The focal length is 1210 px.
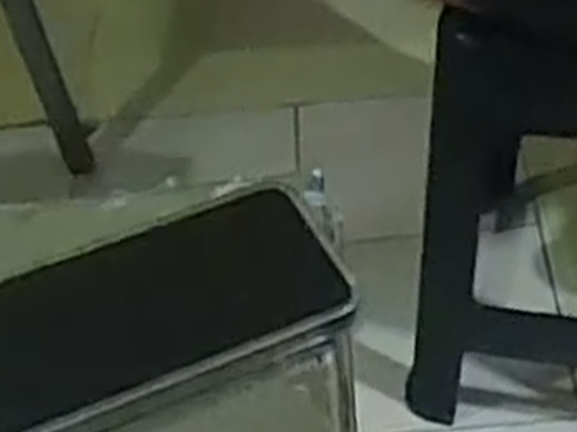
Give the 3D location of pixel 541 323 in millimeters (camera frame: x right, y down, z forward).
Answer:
(242, 103, 1143)

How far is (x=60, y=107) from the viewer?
170.3cm

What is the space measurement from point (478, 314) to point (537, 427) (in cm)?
17.8

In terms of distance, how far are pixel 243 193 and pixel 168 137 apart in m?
1.199

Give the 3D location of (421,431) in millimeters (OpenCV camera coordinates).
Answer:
(140, 227, 1265)

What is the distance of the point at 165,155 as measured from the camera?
1.666 meters

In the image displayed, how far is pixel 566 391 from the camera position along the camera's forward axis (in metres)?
1.291

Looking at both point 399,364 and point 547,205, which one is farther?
point 547,205

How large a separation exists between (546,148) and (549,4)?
692 millimetres

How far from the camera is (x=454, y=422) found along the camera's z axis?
1.273 meters

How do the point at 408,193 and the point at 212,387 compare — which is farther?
the point at 408,193

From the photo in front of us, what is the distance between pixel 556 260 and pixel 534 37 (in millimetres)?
571

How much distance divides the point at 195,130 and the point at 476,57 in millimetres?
877

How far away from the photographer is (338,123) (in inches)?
66.04

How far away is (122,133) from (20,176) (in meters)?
0.173

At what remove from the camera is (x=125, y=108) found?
1862mm

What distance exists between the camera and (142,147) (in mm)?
1637

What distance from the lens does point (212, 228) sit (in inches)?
18.98

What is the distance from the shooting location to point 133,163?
5.363 feet

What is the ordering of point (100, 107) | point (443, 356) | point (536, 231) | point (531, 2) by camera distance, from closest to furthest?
point (531, 2) → point (443, 356) → point (536, 231) → point (100, 107)

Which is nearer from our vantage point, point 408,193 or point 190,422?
point 190,422

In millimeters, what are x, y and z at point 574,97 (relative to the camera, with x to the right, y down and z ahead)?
(234, -98, 978)

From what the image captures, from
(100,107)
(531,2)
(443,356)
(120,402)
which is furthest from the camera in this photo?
(100,107)
